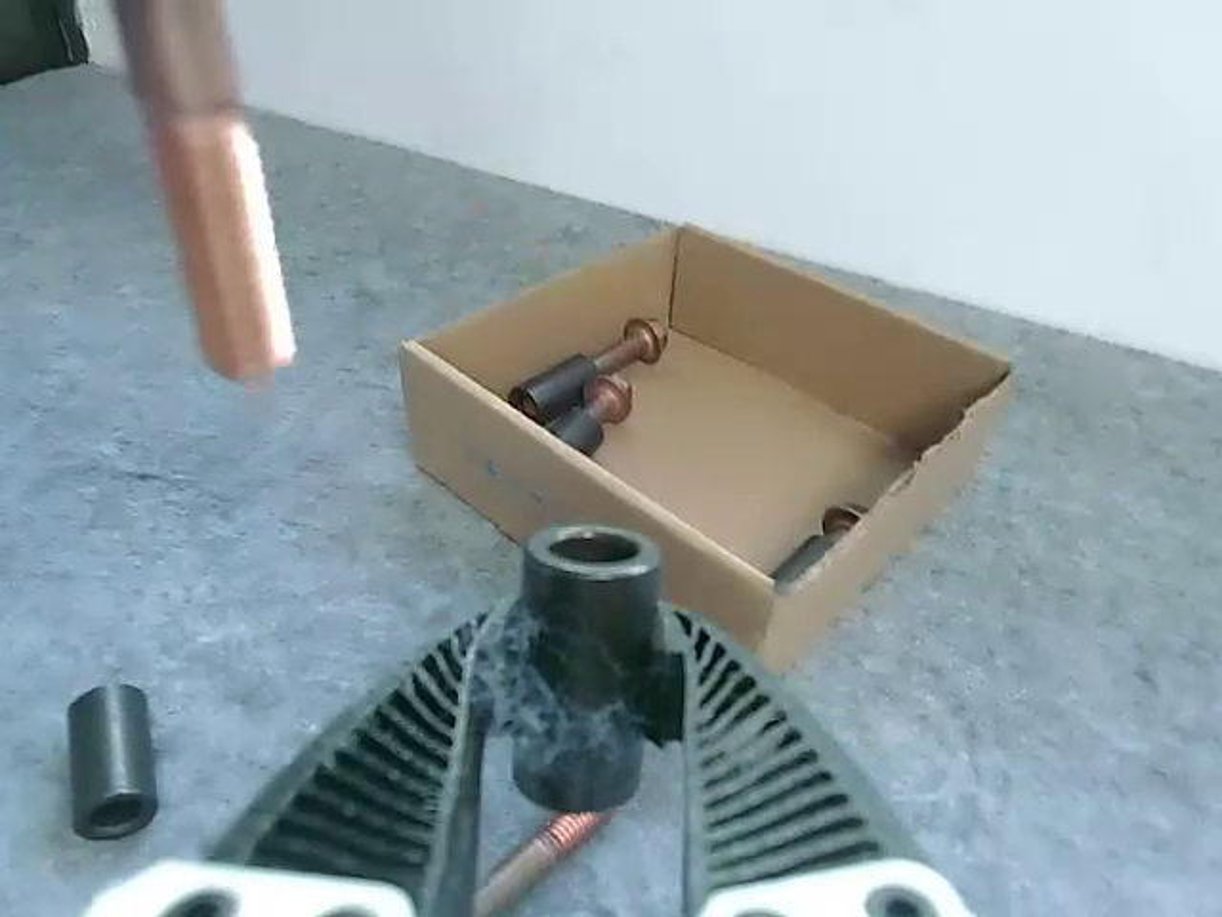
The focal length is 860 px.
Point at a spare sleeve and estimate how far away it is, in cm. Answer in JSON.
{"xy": [113, 759], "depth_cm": 20.2}
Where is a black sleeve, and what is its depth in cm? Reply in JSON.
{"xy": [583, 660], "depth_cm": 10.4}
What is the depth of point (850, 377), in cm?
34.4
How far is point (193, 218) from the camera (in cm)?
8.7
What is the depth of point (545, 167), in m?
0.515
